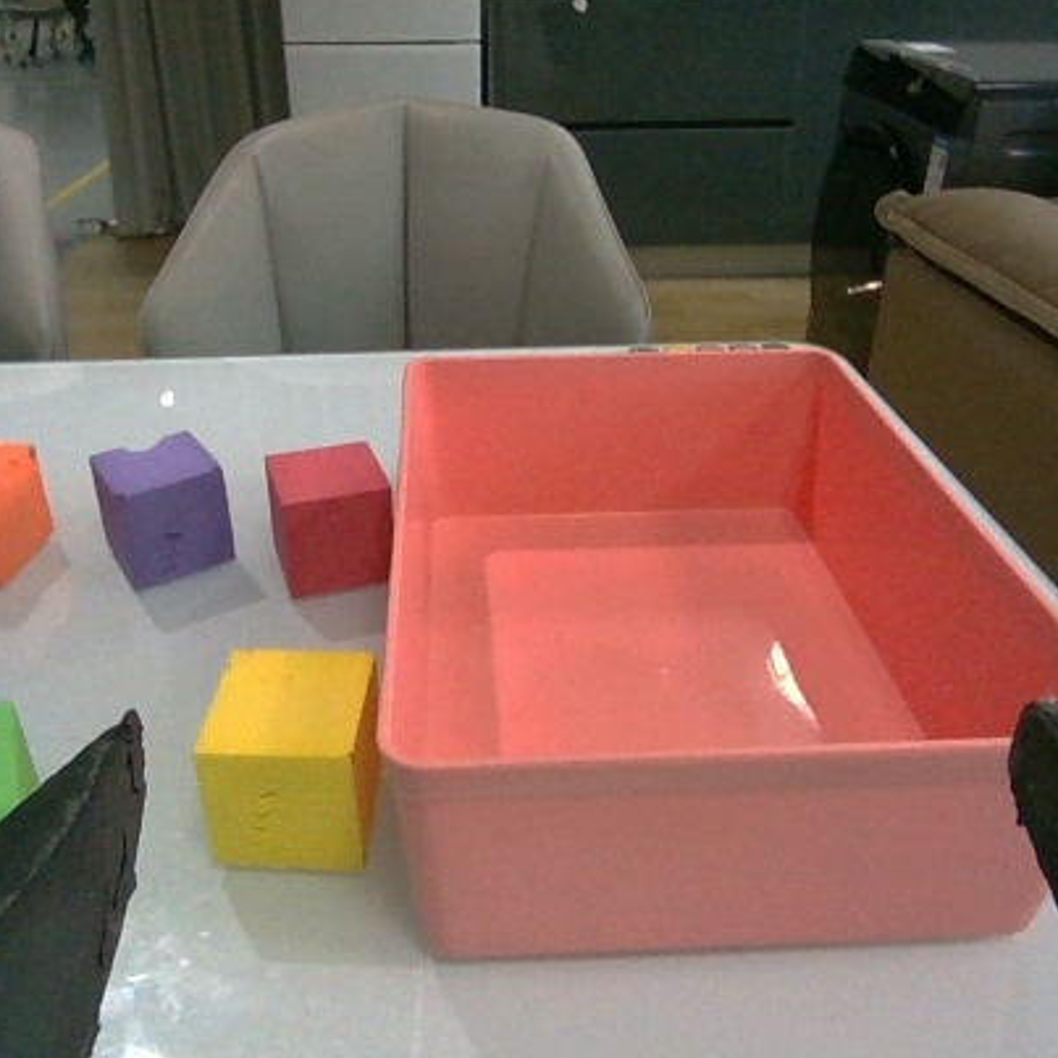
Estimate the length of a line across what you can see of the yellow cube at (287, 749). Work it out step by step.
Physical size ≈ 8.6 cm
Endpoints: (287, 649), (287, 870)
Size in the image = 870 − 649 = 221 px
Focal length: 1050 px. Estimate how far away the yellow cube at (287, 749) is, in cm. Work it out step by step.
Depth = focal length × physical size ÷ size in the image = 1050 × 8.6 ÷ 221 = 40.9 cm
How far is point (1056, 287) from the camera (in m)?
1.287
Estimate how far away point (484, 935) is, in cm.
36.3
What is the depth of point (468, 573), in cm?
58.9
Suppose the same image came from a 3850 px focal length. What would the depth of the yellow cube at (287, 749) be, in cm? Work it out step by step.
Depth = focal length × physical size ÷ size in the image = 3850 × 8.6 ÷ 221 = 149.8 cm
